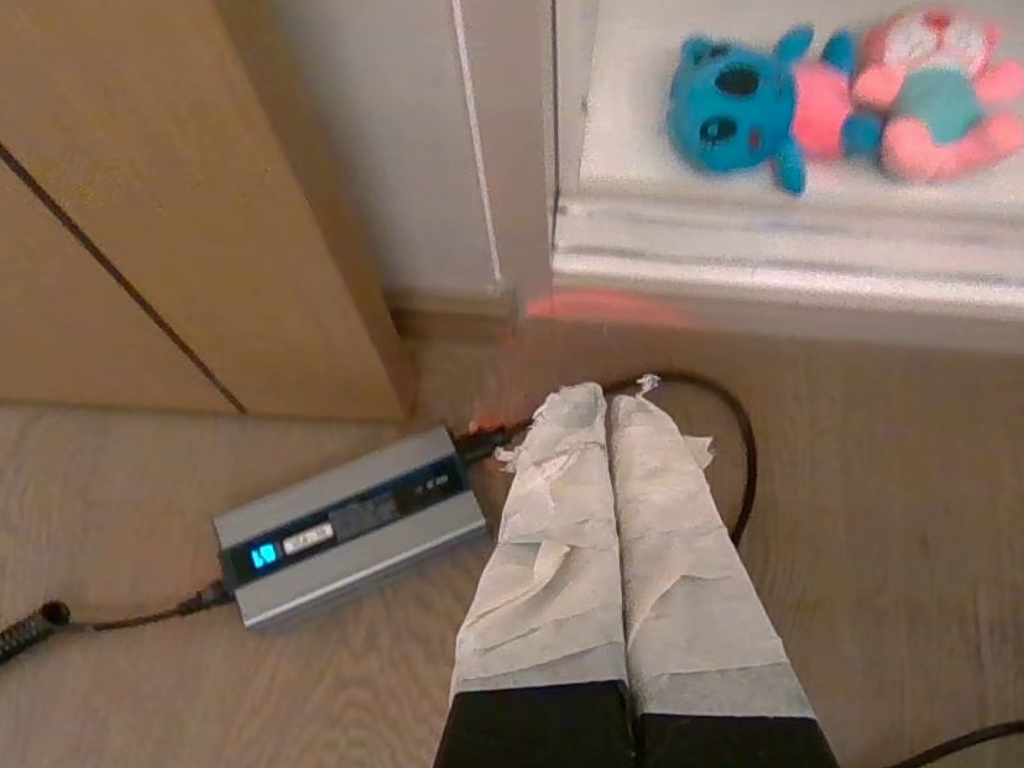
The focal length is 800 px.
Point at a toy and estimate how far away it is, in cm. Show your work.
Pixel: (930, 79)
Edge pixels: (888, 113), (1011, 61)
Size in the image = √((1011 - 888)² + (113 - 61)²) = 134 px
Physical size ≈ 11.5 cm
Depth = focal length · physical size / size in the image = 800 · 11.5 / 134 = 68.7 cm
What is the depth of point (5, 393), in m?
0.737
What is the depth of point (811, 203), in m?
0.727
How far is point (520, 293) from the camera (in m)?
0.739
